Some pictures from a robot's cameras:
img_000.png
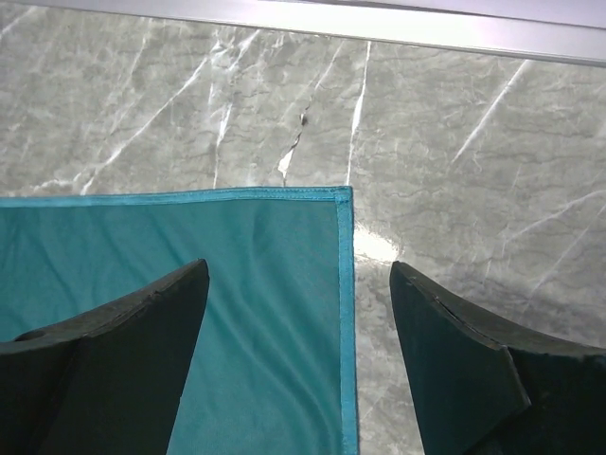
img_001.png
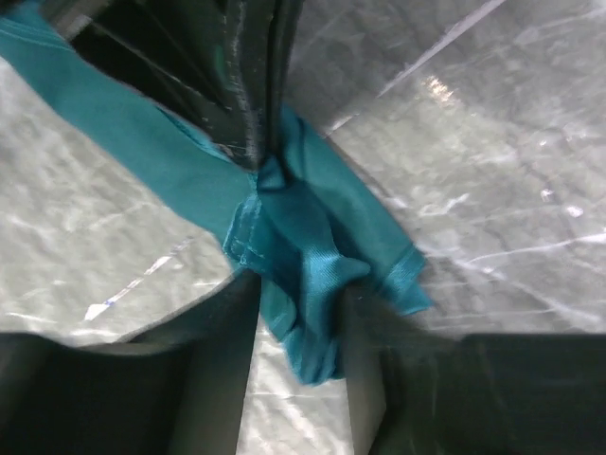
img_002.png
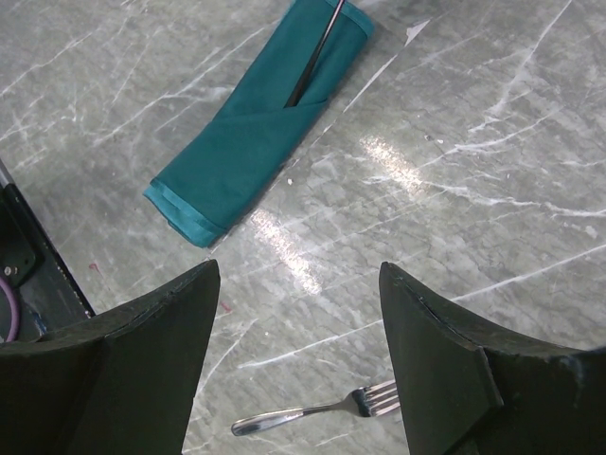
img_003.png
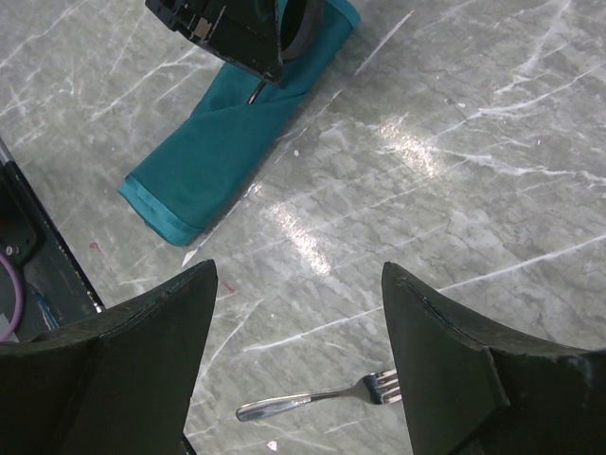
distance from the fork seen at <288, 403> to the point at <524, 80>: 29.9 cm
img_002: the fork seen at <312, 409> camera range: 31.2 cm
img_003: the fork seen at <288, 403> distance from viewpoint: 30.5 cm
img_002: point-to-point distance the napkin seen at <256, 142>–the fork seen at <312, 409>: 23.4 cm
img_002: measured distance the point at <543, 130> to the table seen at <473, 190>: 6.4 cm
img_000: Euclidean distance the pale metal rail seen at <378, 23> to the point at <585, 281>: 19.0 cm
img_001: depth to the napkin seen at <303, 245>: 14.1 cm
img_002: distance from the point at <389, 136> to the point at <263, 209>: 12.8 cm
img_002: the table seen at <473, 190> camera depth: 28.3 cm
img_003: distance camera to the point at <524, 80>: 25.0 cm
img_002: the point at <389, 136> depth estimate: 30.7 cm
